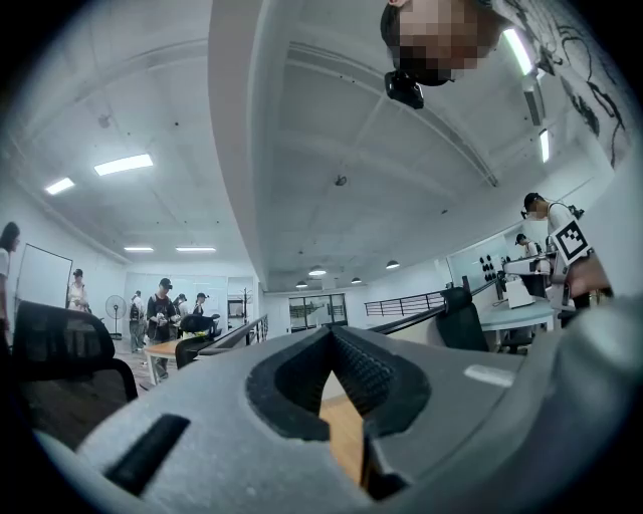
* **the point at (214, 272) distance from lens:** 15 feet
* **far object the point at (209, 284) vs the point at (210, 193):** the point at (209, 284)
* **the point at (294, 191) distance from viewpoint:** 10 feet
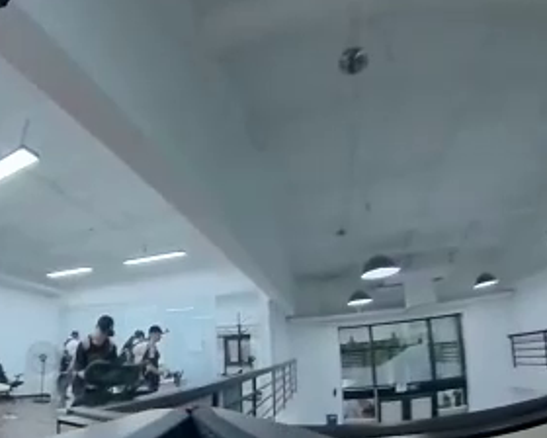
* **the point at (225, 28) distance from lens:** 7 feet
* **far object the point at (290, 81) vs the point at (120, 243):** the point at (120, 243)
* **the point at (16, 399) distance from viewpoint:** 13 feet
